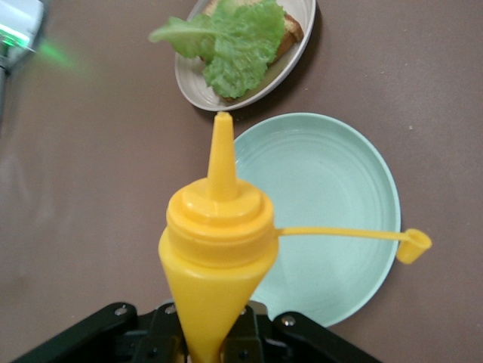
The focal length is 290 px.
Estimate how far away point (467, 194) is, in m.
0.22
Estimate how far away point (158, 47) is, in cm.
47.8
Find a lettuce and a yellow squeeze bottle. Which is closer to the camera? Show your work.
Lettuce: at (237, 41), depth ≈ 32.4 cm
Yellow squeeze bottle: at (219, 242), depth ≈ 9.4 cm
Comparison: 9.4 < 32.4
Closer: yellow squeeze bottle
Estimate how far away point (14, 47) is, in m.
0.79
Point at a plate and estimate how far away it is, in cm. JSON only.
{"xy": [322, 175], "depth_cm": 27.9}
